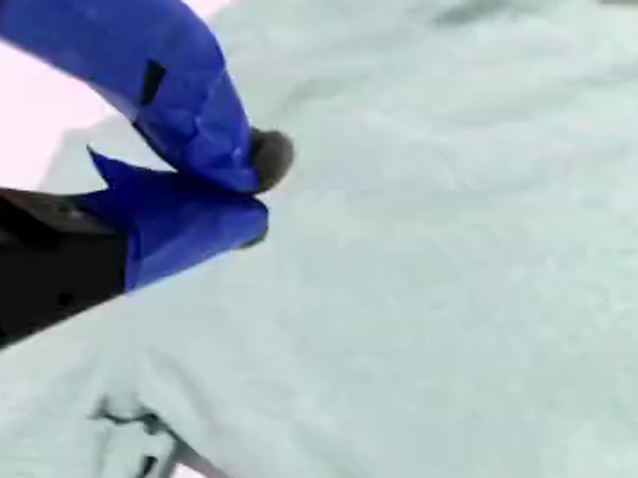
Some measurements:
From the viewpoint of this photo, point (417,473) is 17.9 cm away.
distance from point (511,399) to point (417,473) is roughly 2.9 cm
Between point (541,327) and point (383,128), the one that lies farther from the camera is point (383,128).
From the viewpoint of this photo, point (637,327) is 18.9 cm away.
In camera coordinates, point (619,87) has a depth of 23.9 cm.
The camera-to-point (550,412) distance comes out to 18.0 cm.
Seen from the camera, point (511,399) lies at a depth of 18.5 cm.
